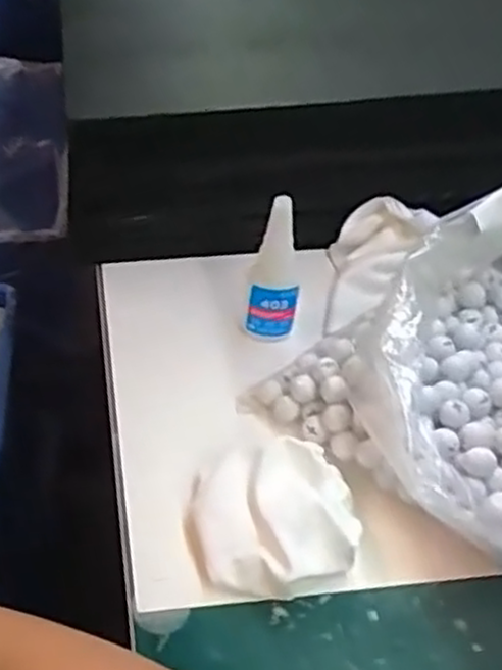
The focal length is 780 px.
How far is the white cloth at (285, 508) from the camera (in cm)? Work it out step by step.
Opposite edges: (187, 523), (362, 524)
Physical size ≈ 9.5 cm
Size in the image = √((362 − 187)² + (524 − 523)²) = 175 px
Depth = focal length × physical size ÷ size in the image = 780 × 9.5 ÷ 175 = 42.3 cm
